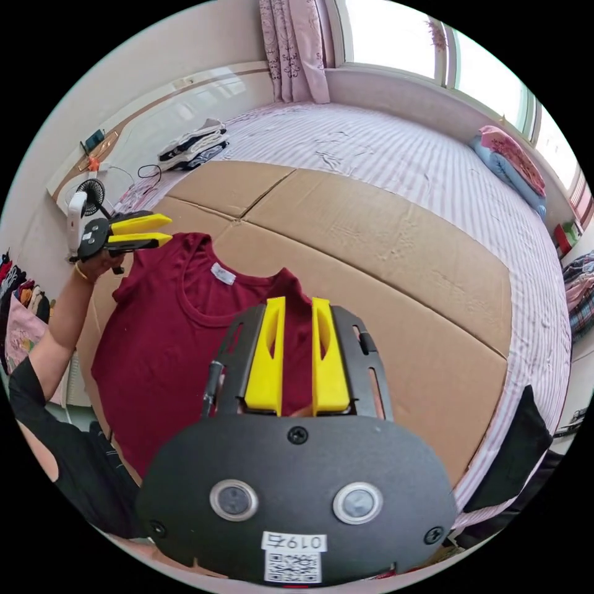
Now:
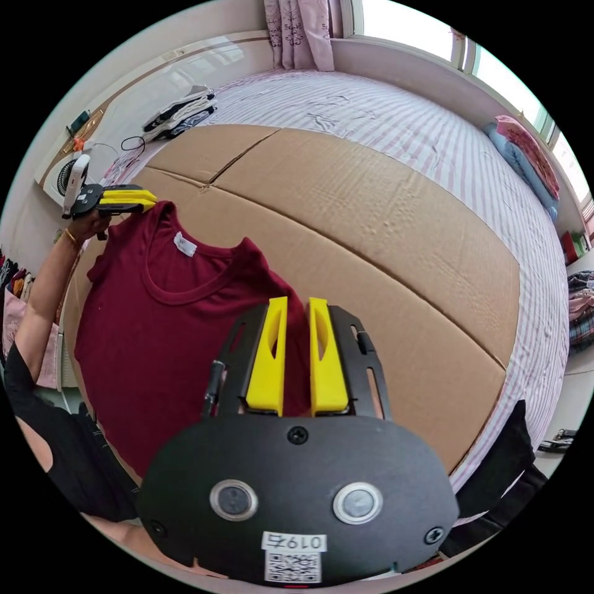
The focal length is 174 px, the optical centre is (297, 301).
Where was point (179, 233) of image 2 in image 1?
[217, 263]
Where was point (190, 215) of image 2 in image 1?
[225, 245]
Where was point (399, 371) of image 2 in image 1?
[416, 366]
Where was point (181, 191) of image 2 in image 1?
[212, 223]
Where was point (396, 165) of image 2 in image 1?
[396, 199]
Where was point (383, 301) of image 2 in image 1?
[397, 312]
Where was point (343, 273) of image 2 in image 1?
[364, 292]
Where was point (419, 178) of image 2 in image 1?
[415, 209]
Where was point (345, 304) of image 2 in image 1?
[368, 316]
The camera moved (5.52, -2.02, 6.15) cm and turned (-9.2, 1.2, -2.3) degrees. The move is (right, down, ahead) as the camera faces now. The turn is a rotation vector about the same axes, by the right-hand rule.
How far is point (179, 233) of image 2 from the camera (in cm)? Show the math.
Same point in image 1: (217, 263)
Lens distortion: too large to triangulate
Depth by eye ~ 30.2 cm
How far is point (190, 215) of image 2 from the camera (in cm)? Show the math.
Same point in image 1: (225, 245)
Lens distortion: too large to triangulate
Depth by eye ~ 32.3 cm
